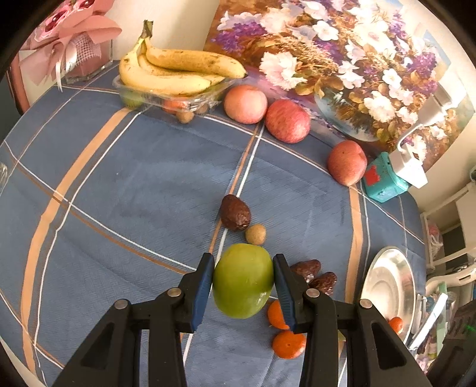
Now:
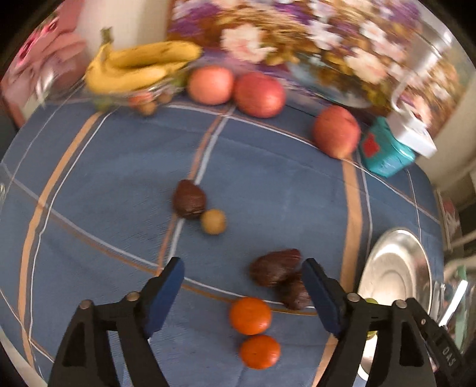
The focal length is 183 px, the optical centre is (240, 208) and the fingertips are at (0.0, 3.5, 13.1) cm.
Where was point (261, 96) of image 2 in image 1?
[292, 125]
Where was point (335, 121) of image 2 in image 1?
[349, 155]
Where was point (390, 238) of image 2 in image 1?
[383, 254]
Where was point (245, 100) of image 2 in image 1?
[276, 125]
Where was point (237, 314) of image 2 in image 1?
[273, 313]
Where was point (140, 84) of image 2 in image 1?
[183, 91]
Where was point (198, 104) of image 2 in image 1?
[233, 120]
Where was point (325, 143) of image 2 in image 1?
[338, 172]
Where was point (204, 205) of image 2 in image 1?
[249, 220]
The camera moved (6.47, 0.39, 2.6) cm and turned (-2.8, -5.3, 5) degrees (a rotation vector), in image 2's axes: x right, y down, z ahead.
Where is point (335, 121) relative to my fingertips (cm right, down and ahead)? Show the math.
Same point in image 1: (349, 155)
Lens distortion: too large to triangulate
Depth: about 20.8 cm
Right of the camera: about 13.0 cm
Down from the camera: about -12.0 cm
From the fingertips = (right, down, depth) - fingertips = (13.0, -12.0, 20.8) - (0.0, 3.5, 13.1) = (13.0, -15.5, 7.7) cm
Between the fingers? no
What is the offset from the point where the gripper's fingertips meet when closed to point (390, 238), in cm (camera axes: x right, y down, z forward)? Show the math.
Same point in image 1: (383, 254)
Lens distortion: too large to triangulate
Depth: about 19.0 cm
Right of the camera: about 20.9 cm
Down from the camera: about 4.1 cm
From the fingertips = (right, down, depth) - fingertips = (20.9, 4.1, 19.0) - (0.0, 3.5, 13.1) = (20.9, 0.6, 5.9) cm
Between the fingers? no
